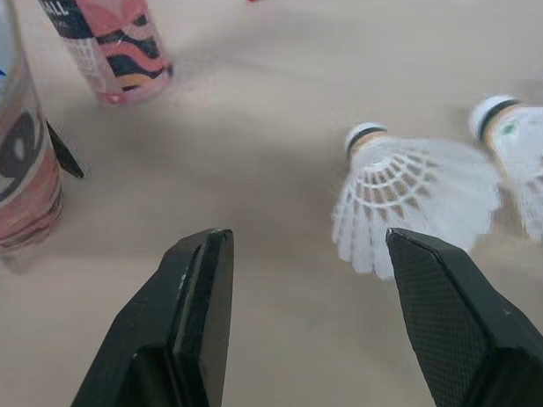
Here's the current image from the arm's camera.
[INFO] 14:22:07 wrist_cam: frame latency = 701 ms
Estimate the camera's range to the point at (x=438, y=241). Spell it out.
Eighty-four millimetres.

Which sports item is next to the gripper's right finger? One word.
Shuttlecock

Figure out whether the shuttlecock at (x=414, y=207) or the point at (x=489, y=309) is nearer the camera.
The point at (x=489, y=309).

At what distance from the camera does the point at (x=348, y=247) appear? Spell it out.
One hundred fifty-seven millimetres.

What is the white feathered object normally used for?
Playing badminton

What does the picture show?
A black two-fingered gripper is over a pale surface with two white shuttlecocks on the right and two printed pink containers on the left.

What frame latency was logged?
The logged frame latency was 701 ms.

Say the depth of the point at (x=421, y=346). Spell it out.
Eighty millimetres.

